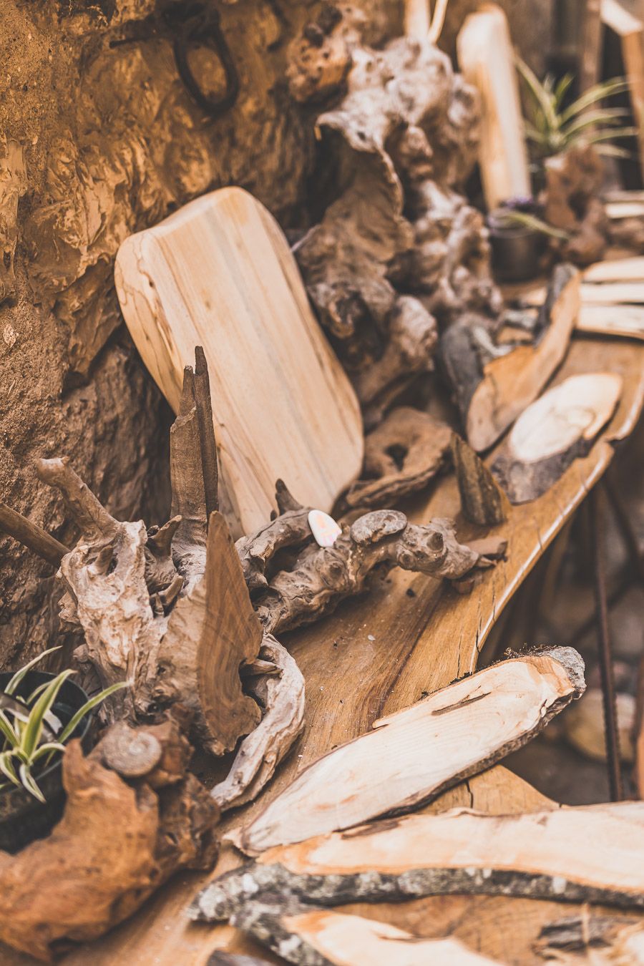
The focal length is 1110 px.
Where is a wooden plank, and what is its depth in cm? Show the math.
Position in the image: (245, 350)
Edges: (176, 214), (323, 509)
Size in pixels = √((323 - 176)² + (509 - 214)²) = 330 px
True size ≈ 30.8 cm
Depth = focal length · true size / size in pixels = 1110 · 30.8 / 330 = 103.6 cm
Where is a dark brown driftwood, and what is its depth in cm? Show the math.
Position in the image: (397, 218)
Edges: (373, 424), (408, 38)
Size in pixels = √((408 - 373)² + (424 - 38)²) = 388 px
True size ≈ 40.9 cm
Depth = focal length · true size / size in pixels = 1110 · 40.9 / 388 = 117.0 cm
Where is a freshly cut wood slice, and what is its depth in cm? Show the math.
Position in the image: (421, 748)
Edges: (238, 844), (580, 665)
Size in pixels = √((580 - 238)² + (844 - 665)²) = 386 px
True size ≈ 28.1 cm
Depth = focal length · true size / size in pixels = 1110 · 28.1 / 386 = 80.8 cm
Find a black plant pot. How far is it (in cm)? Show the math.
Position in the image: (514, 250)
Edges: (492, 214), (529, 278)
Size in pixels = √((529 - 492)² + (278 - 214)²) = 74 px
True size ≈ 9.8 cm
Depth = focal length · true size / size in pixels = 1110 · 9.8 / 74 = 147.0 cm
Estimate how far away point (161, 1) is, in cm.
98.3
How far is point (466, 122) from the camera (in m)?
1.36
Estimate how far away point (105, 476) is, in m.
0.99
